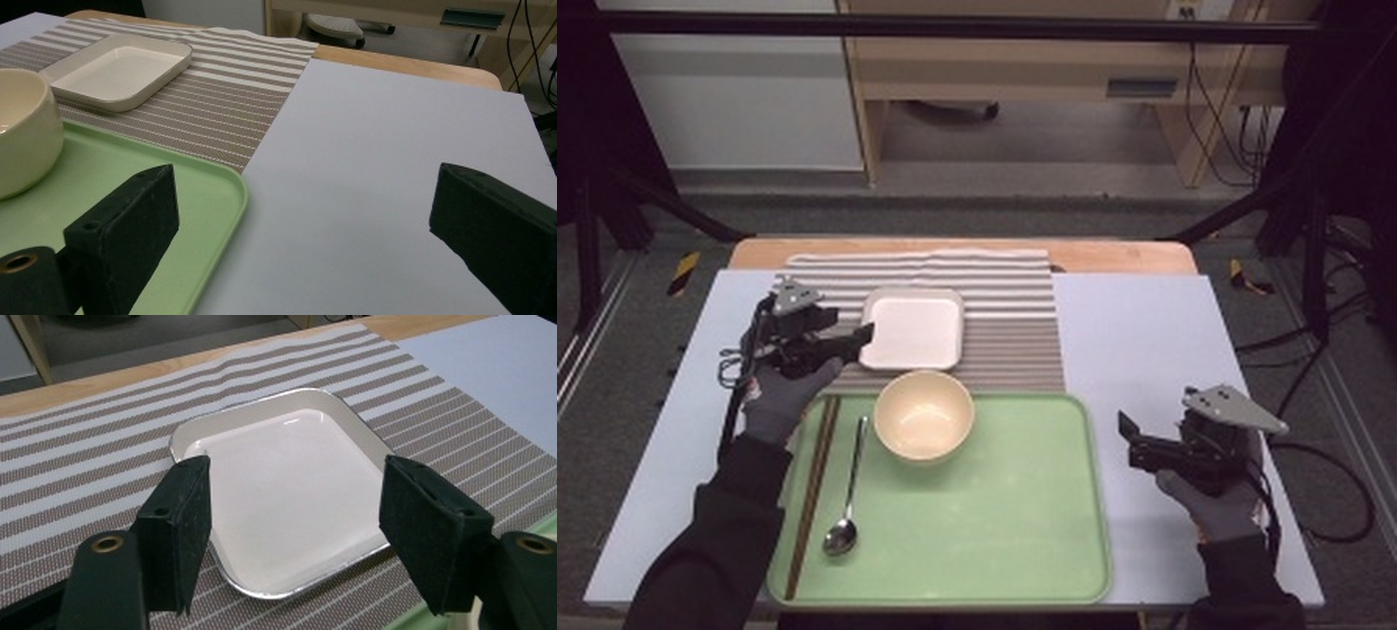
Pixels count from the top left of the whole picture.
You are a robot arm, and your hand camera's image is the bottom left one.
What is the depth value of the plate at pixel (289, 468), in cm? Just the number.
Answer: 25.6
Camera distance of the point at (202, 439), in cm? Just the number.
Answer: 26.3
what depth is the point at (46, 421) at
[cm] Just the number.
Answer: 26.7
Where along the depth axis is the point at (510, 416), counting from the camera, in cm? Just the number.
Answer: 32.8
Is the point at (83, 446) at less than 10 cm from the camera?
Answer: no
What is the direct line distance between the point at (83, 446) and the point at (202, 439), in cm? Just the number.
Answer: 9.0
